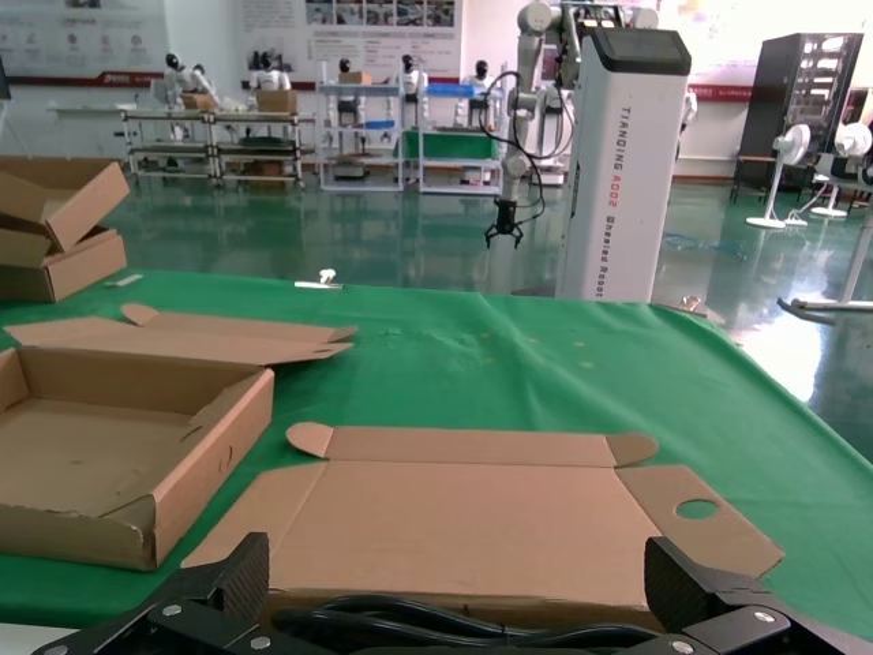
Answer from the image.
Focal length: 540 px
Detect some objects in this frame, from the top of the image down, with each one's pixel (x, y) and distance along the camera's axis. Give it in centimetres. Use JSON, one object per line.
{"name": "white robot cabinet", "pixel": [626, 77], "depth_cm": 139.7}
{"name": "black metal rack", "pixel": [805, 78], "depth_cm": 458.4}
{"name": "open brown cardboard box", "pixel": [278, 101], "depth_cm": 522.7}
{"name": "white fan", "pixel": [790, 148], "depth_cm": 410.1}
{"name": "white metal shelf", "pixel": [341, 168], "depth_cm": 547.3}
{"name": "open brown cardboard box", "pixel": [53, 246], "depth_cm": 71.6}
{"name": "open brown cardboard box", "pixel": [116, 435], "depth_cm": 44.7}
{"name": "open brown cardboard box", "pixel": [512, 527], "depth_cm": 32.9}
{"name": "black cable bundle", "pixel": [344, 624], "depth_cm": 22.4}

